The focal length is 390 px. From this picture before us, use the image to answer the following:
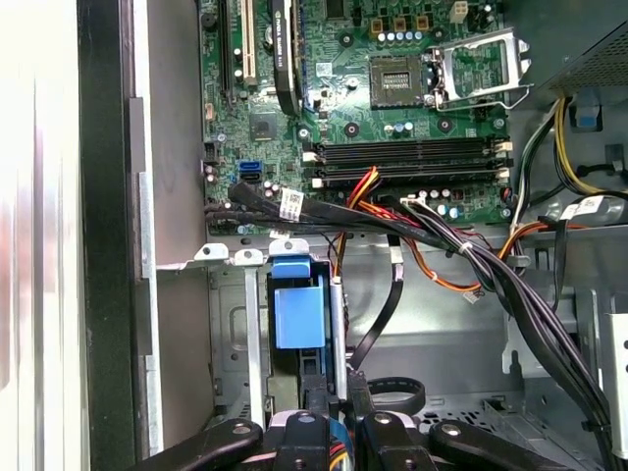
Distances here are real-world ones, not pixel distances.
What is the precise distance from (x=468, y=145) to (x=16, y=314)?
0.40m

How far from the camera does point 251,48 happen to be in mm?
303

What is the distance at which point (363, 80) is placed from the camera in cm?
31.4

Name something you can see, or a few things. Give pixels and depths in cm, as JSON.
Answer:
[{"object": "disk", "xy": [296, 316], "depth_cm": 16.9}]

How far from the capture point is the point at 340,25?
0.32m

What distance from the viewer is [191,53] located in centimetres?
30.0

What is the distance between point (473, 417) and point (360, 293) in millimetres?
129

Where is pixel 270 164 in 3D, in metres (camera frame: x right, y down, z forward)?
(-0.033, -0.060, 0.310)

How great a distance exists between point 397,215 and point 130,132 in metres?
0.17

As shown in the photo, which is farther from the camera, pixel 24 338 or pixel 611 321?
pixel 24 338

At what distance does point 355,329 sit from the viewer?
32.4cm

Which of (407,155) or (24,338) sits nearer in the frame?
(407,155)

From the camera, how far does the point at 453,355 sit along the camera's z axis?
322 millimetres

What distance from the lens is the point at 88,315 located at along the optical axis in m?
0.15

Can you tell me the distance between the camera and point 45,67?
33.8 centimetres

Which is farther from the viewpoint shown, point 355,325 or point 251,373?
point 355,325

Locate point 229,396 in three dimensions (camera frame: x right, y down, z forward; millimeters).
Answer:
(-68, 130, 319)

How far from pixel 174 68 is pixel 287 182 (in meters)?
0.11
